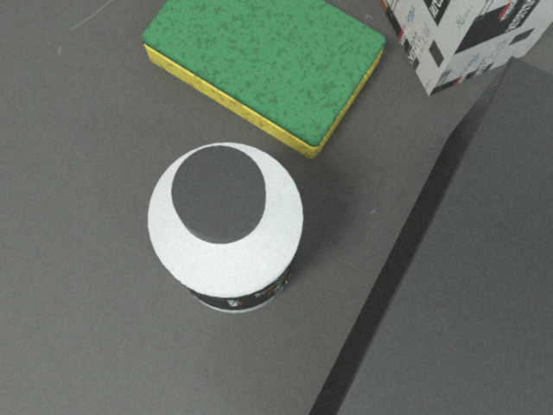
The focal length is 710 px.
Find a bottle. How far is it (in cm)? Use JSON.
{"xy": [227, 225], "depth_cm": 22.2}
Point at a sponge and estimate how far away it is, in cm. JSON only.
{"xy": [269, 60], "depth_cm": 34.4}
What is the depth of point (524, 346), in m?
0.24
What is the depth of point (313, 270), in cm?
34.8
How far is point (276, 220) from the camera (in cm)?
24.7
